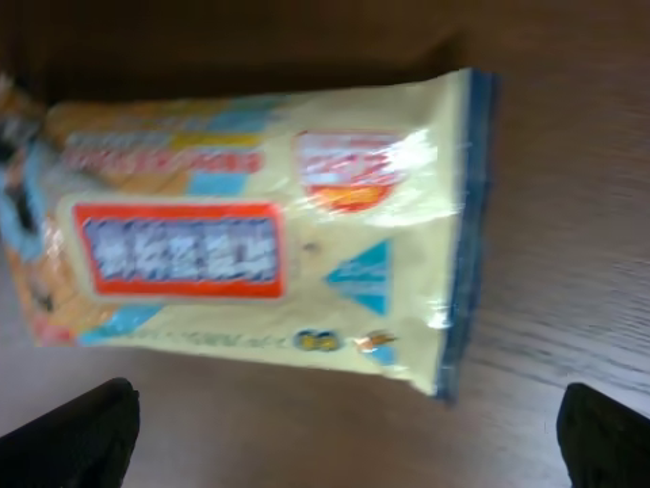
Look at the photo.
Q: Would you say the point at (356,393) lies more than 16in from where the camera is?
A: No.
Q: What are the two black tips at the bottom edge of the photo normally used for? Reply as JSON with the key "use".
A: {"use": "gripping and holding objects"}
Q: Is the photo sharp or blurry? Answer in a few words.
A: Quite blurry
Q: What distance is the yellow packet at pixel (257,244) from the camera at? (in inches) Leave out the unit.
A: 6.9
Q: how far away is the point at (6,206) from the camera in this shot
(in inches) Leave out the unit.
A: 7.9
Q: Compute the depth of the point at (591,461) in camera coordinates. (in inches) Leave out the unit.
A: 3.2
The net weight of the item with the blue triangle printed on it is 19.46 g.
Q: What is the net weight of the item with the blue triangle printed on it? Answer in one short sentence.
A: Its net weight is 19.46 g.
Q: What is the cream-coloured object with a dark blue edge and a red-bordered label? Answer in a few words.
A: A sealed packet
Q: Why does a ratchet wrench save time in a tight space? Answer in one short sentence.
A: It lets you keep turning a fastener without lifting the wrench off and repositioning it.
